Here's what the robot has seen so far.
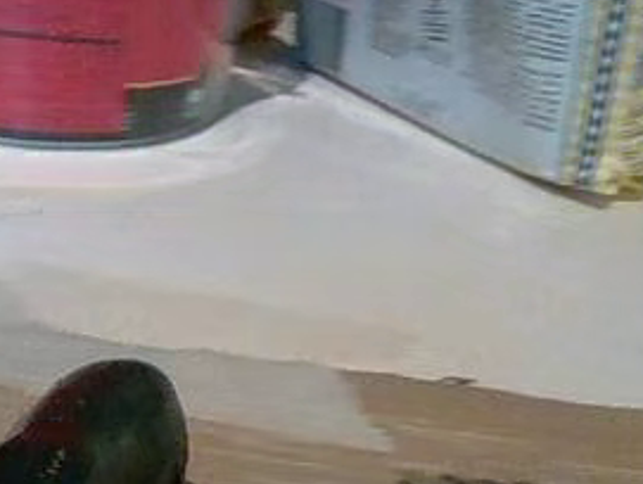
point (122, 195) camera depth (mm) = 220
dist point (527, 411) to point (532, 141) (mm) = 120
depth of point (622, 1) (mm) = 238
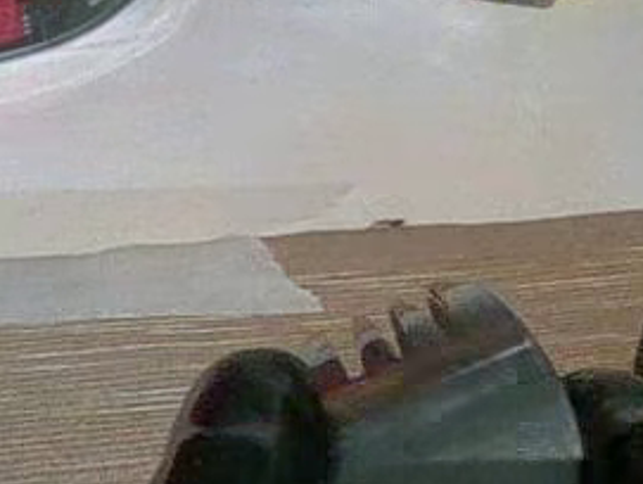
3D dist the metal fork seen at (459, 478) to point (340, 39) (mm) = 161
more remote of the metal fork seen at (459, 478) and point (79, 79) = point (79, 79)
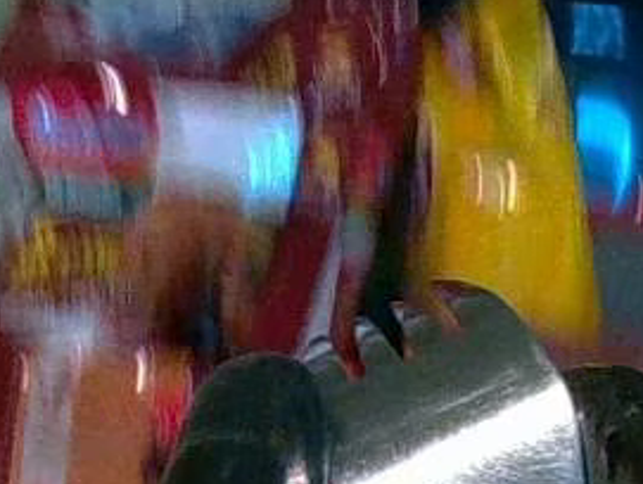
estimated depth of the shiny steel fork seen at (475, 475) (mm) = 92
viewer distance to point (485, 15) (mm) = 370
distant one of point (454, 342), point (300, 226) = point (300, 226)
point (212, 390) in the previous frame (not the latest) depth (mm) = 99
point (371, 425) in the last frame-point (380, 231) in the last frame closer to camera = point (371, 425) in the last frame
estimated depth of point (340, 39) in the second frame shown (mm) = 236
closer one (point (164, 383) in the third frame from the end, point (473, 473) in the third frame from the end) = point (164, 383) in the third frame from the end
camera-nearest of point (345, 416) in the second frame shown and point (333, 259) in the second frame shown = point (345, 416) in the second frame shown
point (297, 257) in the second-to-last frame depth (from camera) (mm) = 157
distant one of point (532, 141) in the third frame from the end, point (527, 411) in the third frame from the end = point (532, 141) in the third frame from the end
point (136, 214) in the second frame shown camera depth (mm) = 172
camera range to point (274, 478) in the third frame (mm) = 73
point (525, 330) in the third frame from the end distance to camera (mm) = 188
